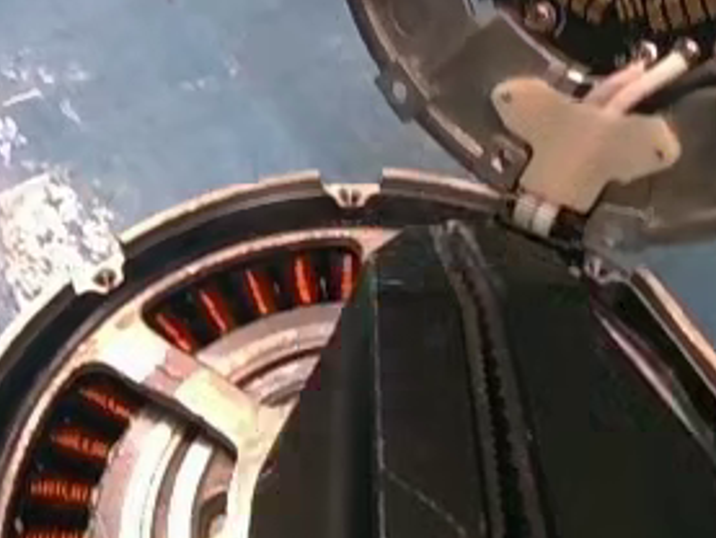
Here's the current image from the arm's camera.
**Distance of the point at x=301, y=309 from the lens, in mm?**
141 mm

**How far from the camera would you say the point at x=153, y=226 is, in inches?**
5.5 in

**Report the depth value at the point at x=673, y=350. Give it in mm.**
131 mm

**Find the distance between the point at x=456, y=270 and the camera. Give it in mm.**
88 mm

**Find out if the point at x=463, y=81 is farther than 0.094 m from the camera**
yes

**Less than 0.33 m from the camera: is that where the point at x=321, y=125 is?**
yes

